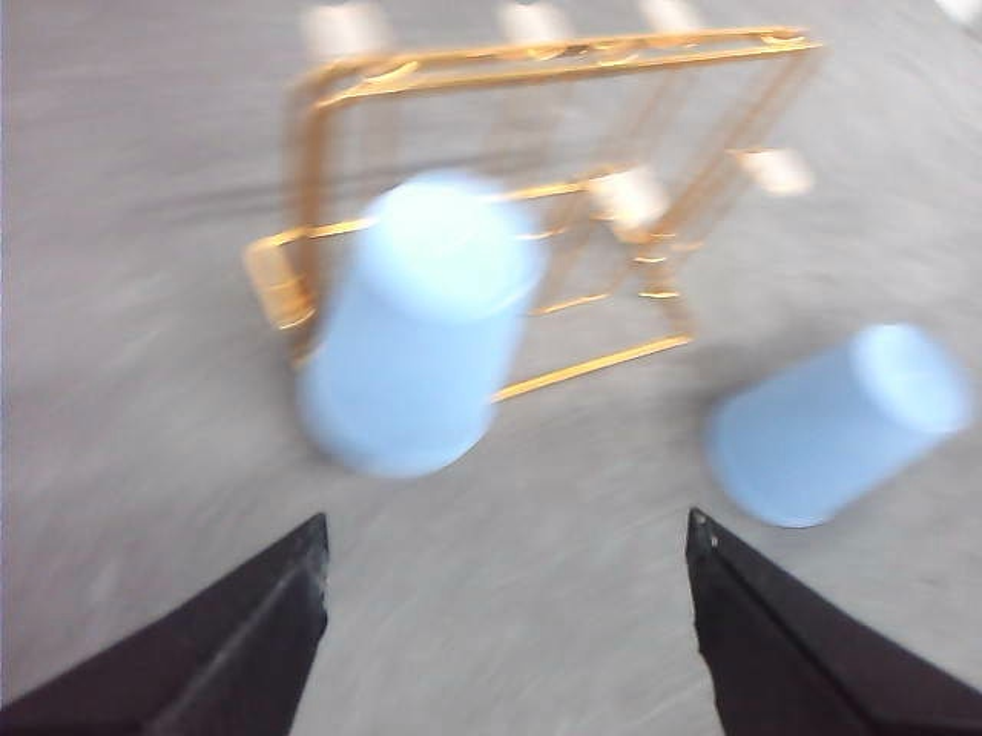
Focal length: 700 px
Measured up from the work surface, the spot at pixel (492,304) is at 6.0 in.
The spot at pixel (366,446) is 2.2 in above the work surface.
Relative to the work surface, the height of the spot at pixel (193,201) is 0.0 in.
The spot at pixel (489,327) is 5.6 in above the work surface.
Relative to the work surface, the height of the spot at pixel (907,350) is 4.3 in.
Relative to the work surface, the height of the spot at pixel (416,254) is 6.0 in.
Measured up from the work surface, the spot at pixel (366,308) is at 5.1 in.
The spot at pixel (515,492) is 0.0 in above the work surface.
